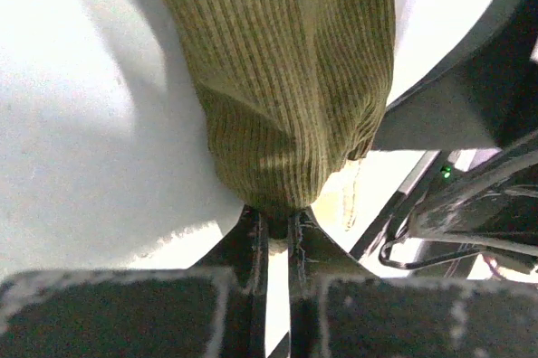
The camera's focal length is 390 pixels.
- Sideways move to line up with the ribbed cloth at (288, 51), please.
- I need to move sideways to line up with the ribbed cloth at (288, 51), and the move is 0.2 centimeters to the right.
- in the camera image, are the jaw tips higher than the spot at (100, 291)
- Yes.
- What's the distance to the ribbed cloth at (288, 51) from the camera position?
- Seen from the camera, the ribbed cloth at (288, 51) lies at a depth of 9.3 centimeters.
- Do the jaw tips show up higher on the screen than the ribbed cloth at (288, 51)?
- No.
